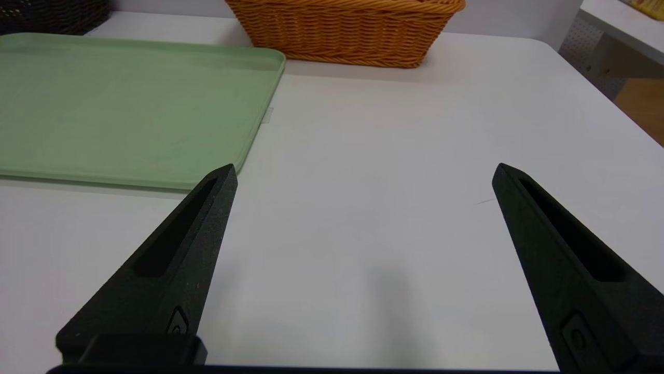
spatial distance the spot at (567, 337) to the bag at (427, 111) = Not in the image
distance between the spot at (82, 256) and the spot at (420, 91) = 35.8 cm
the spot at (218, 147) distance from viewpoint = 30.0 cm
